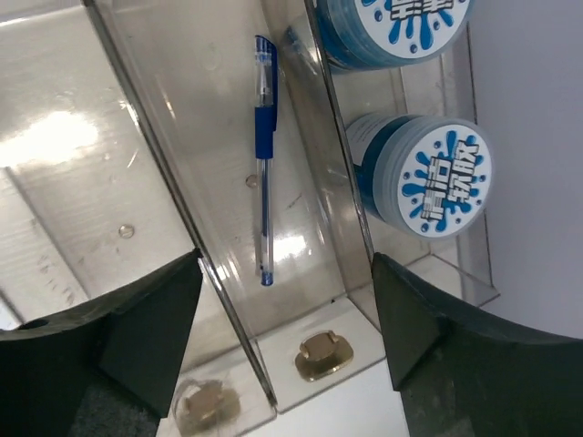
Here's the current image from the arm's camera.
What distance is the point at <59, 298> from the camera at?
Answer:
204 mm
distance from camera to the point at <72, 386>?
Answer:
66 mm
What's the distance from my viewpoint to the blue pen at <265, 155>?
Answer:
214 mm
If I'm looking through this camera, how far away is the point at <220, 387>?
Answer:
228 mm
